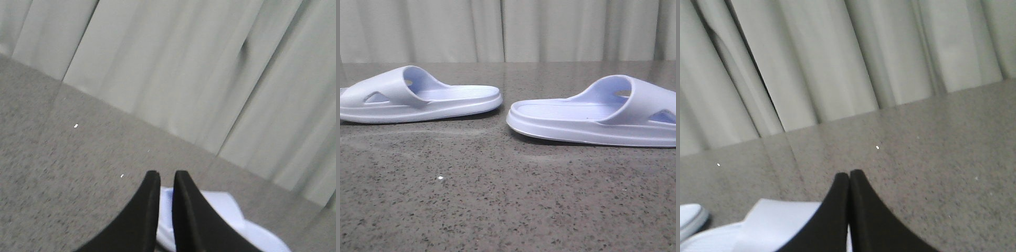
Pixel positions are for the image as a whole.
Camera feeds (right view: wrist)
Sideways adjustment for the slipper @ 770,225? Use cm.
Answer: Around 7.7 centimeters left.
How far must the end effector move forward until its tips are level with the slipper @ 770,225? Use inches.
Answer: I'd say 4.1 inches.
